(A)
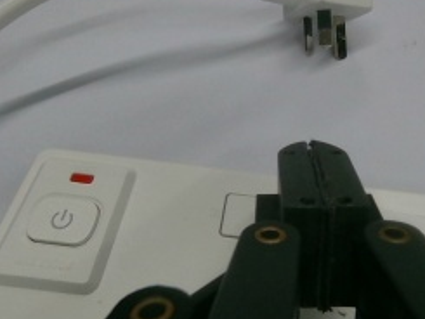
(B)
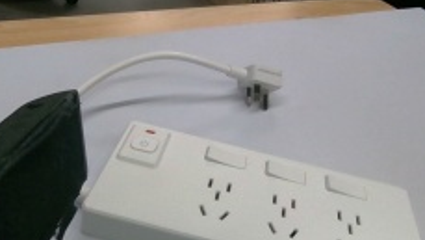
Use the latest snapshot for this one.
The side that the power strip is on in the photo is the right.
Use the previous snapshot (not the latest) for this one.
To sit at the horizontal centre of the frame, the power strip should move right.
